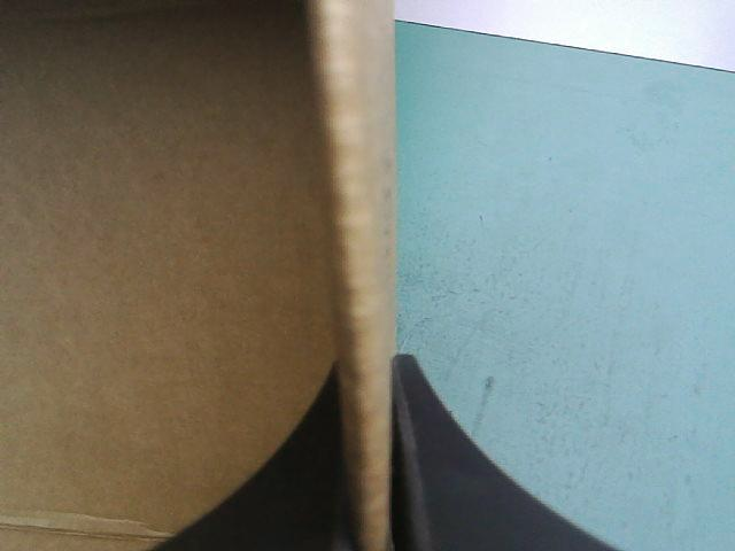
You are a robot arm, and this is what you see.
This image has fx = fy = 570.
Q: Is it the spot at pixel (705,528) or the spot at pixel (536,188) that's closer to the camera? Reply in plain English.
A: Measured from the camera, the closer of the spot at pixel (705,528) and the spot at pixel (536,188) is the spot at pixel (705,528).
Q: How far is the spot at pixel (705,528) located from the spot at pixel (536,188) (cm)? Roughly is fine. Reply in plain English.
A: The segment joining the spot at pixel (705,528) and the spot at pixel (536,188) has a length of 28 centimetres.
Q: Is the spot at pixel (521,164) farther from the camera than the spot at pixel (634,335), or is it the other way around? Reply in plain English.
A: Out of the spot at pixel (521,164) and the spot at pixel (634,335), the one further from the camera is the spot at pixel (521,164).
